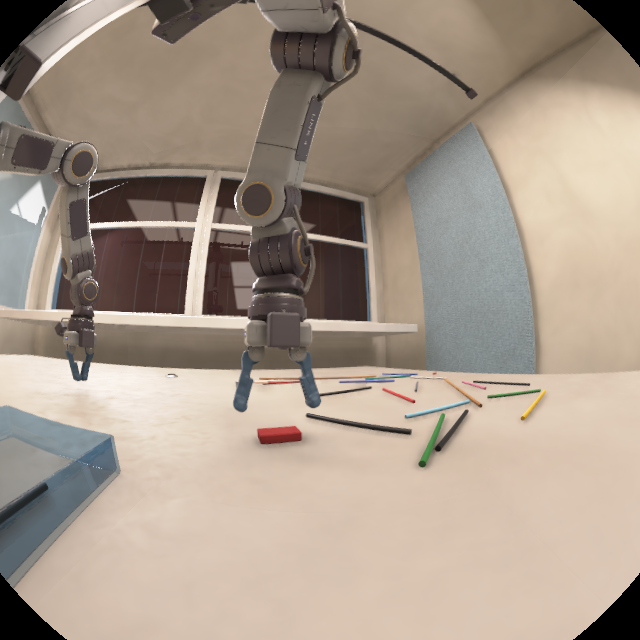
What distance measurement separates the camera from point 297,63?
0.15 m

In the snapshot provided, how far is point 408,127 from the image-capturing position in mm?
1517

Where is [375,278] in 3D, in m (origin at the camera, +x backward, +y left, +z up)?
(-2.479, -0.575, 0.430)

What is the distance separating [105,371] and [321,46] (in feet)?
3.68

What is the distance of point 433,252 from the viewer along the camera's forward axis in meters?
1.73

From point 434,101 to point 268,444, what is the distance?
2.22 meters

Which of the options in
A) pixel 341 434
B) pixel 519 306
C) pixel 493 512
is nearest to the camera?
pixel 493 512

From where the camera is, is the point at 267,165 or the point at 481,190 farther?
the point at 481,190

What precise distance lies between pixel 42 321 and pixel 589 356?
314.9 cm

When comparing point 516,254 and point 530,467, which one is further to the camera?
point 516,254

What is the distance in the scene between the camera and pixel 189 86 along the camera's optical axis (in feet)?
3.26

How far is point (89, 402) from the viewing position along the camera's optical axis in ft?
0.94

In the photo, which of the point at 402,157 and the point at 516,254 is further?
the point at 402,157

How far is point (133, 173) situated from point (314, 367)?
2602 mm

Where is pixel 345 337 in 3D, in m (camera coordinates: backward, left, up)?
(-2.273, -0.237, -0.163)

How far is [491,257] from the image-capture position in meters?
1.24

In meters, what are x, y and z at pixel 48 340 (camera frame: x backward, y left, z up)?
(-1.225, 2.442, -0.184)

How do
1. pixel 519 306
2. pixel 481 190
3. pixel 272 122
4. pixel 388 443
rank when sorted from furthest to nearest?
pixel 481 190 > pixel 519 306 > pixel 388 443 > pixel 272 122

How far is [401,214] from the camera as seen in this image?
7.186 ft

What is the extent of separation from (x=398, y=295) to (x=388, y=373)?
4.763 feet

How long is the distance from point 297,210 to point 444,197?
182.7cm

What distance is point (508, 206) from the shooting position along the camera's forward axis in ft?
3.52

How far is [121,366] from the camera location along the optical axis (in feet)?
3.10
